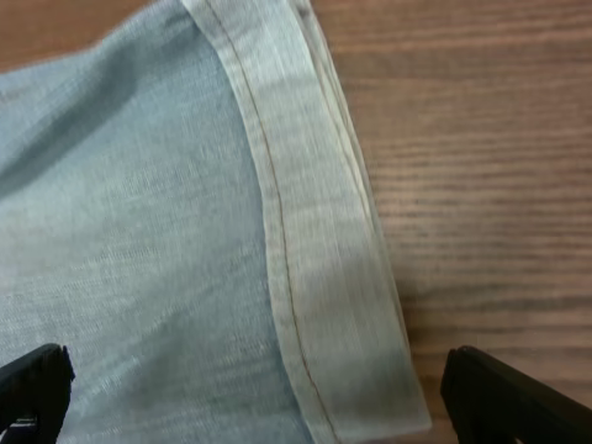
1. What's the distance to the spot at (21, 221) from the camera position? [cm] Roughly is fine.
19 centimetres
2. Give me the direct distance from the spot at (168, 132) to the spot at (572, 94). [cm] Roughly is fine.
17 centimetres
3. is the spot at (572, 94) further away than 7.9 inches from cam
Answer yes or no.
no
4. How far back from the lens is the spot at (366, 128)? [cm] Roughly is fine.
17 centimetres
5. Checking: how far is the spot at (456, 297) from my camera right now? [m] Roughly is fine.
0.15 metres
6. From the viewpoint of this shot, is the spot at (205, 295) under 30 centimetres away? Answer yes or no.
yes
